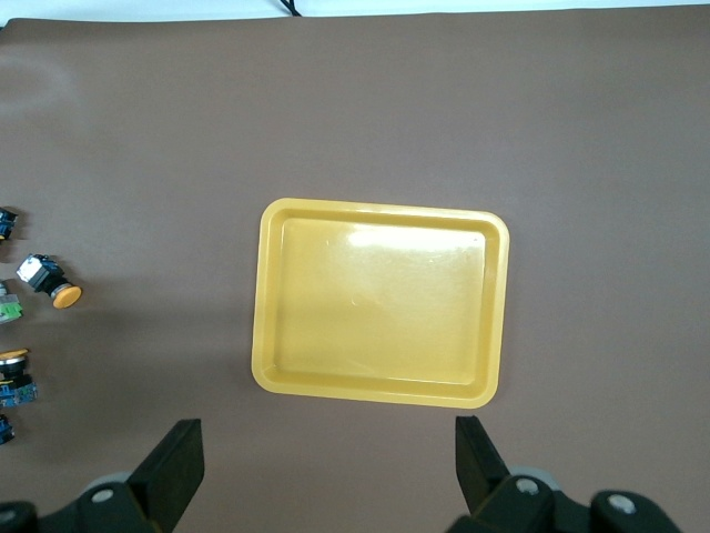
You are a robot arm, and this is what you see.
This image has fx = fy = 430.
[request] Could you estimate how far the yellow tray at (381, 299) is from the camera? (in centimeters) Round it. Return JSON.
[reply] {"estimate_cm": 60}
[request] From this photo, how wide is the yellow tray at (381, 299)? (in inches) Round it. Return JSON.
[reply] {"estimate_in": 13}
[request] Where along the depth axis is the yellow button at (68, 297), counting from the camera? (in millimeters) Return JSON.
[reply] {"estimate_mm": 591}
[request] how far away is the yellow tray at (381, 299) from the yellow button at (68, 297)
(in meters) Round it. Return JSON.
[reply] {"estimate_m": 0.43}
